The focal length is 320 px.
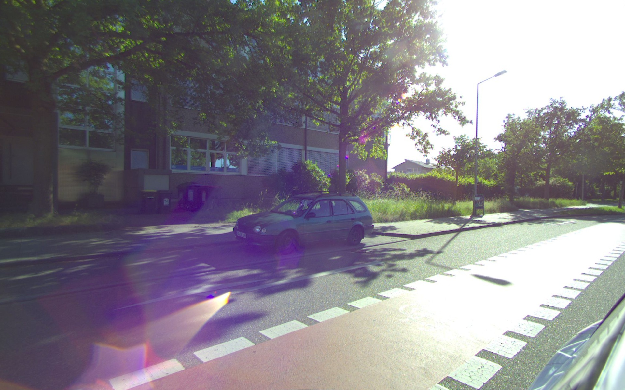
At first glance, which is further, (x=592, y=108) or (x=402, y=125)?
(x=592, y=108)

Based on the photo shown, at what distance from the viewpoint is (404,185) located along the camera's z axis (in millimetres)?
26359

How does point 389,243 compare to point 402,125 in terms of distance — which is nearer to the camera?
point 389,243

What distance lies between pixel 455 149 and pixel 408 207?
34.7 feet

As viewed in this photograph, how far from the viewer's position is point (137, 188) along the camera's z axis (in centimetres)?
1452

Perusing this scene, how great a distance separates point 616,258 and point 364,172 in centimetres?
2276

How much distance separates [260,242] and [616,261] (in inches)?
311

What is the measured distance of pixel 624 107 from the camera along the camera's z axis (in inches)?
1225

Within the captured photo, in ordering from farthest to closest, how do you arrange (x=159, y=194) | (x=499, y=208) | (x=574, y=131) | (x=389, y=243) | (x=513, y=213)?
(x=574, y=131) > (x=499, y=208) > (x=513, y=213) > (x=159, y=194) > (x=389, y=243)

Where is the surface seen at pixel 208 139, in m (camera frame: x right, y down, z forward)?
(-6.31, -3.14, 20.40)

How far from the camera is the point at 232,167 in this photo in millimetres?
21605

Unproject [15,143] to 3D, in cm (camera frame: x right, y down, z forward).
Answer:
(-1355, -213, 1497)

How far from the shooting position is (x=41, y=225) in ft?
27.7

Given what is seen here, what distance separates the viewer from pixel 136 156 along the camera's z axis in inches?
721

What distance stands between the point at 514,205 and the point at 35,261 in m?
28.8

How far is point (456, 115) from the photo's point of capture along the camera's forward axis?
673 inches

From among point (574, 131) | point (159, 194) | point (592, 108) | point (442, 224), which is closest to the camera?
point (442, 224)

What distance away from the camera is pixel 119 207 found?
14141mm

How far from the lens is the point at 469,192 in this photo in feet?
98.8

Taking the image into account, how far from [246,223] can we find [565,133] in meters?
46.3

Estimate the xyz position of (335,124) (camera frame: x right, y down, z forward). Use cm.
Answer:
(144, -338, 1695)

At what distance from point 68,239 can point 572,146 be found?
42.5 meters

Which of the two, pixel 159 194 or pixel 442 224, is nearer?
pixel 442 224
